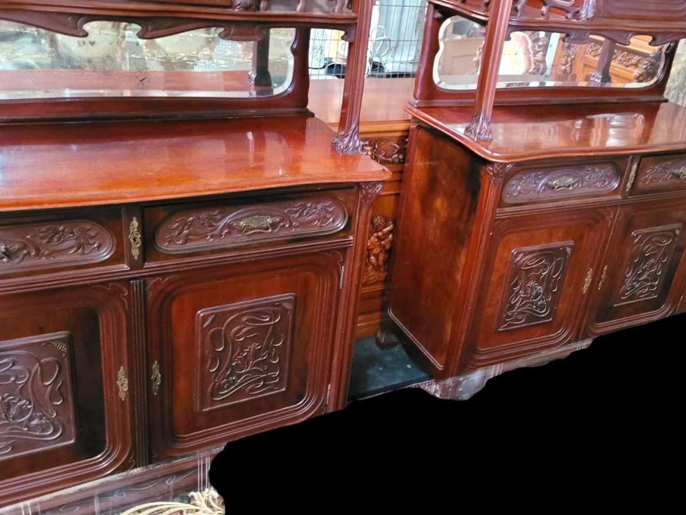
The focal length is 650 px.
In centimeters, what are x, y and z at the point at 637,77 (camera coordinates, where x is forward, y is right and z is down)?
(245, 112, -69)

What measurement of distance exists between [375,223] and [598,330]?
2.95 ft

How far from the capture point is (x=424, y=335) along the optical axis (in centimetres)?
223

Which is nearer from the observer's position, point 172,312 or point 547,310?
point 172,312

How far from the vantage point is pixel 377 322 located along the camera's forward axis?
8.17ft

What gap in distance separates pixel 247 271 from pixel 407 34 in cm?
169

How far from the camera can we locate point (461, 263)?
195 centimetres

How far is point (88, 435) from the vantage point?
1585mm

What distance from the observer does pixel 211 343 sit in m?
1.63

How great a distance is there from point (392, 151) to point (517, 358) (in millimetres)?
835

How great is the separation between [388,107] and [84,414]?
1.33 meters

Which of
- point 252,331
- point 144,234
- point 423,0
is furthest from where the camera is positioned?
point 423,0

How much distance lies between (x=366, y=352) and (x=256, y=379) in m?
0.79

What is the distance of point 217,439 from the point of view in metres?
1.77

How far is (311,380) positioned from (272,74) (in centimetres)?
87

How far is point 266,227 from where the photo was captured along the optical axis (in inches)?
60.0

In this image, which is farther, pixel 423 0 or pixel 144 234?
pixel 423 0

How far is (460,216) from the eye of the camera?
192 cm

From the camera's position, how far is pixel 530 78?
91.0 inches

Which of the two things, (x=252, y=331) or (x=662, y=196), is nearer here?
(x=252, y=331)

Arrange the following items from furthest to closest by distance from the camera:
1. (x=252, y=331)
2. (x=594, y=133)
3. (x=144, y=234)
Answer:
1. (x=594, y=133)
2. (x=252, y=331)
3. (x=144, y=234)

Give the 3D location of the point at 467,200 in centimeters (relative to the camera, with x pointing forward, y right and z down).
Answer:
(188, 36, -16)

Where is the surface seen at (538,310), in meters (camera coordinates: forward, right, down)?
(2.15, 0.65, 0.18)
